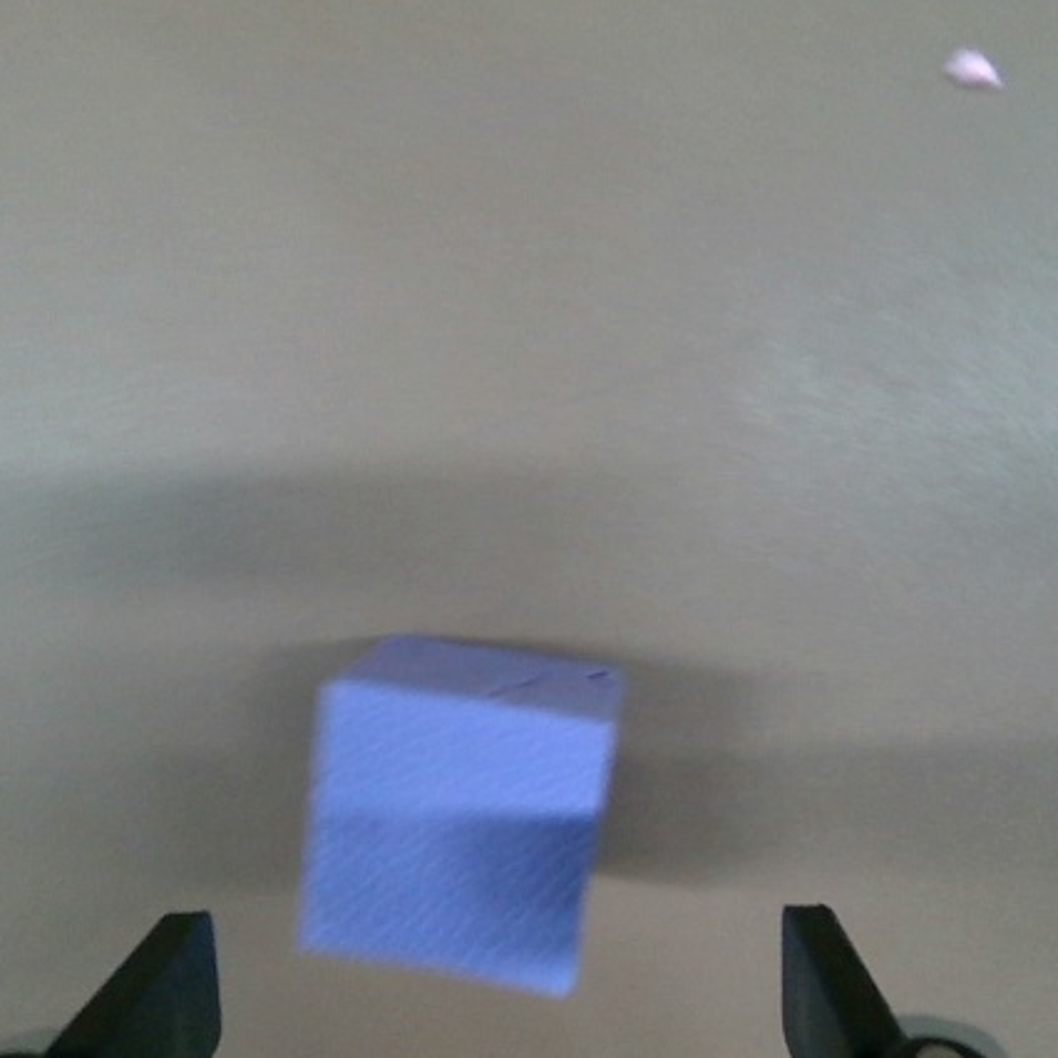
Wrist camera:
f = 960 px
Quick check: width of the purple block? -> Approximately 6.0 cm.
What distance separates the purple block from the camera? -> 19.7 cm from the camera.
